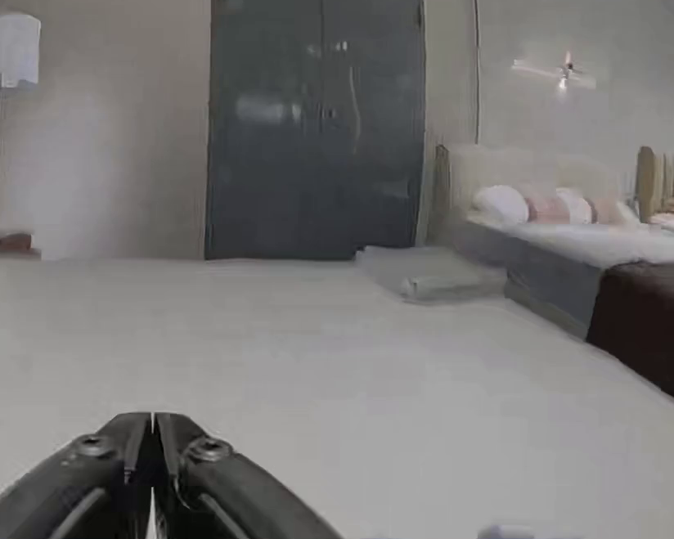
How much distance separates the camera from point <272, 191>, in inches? 112.0 in
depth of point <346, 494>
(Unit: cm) 46.4 cm
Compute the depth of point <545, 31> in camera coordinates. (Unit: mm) 3247 mm
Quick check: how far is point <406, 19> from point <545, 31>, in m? 1.296 m
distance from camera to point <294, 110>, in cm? 276.3 cm
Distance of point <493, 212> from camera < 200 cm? Nope
